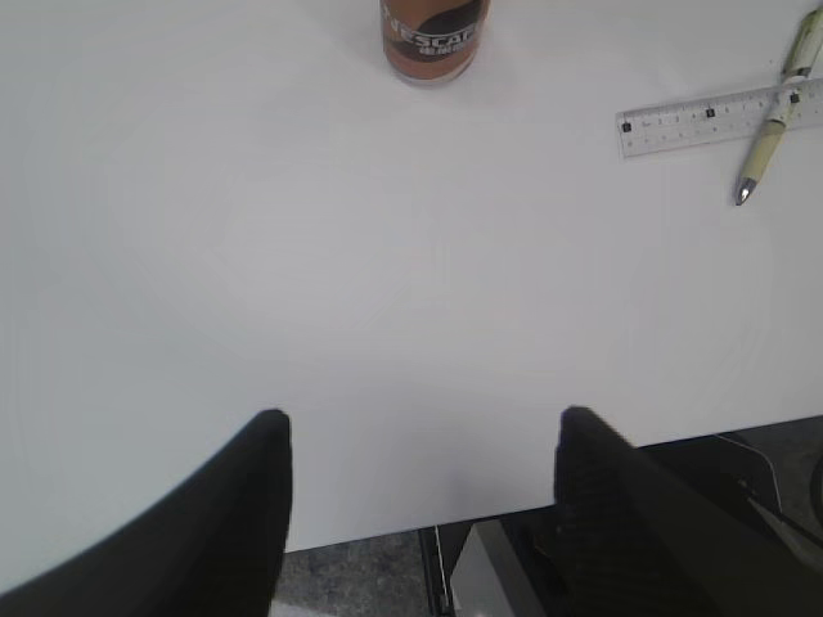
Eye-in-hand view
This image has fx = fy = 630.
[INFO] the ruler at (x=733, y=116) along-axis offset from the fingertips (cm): 30
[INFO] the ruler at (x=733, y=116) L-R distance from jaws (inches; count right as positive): 8
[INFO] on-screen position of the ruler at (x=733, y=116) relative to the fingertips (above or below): above
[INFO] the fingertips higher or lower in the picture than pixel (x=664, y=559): higher
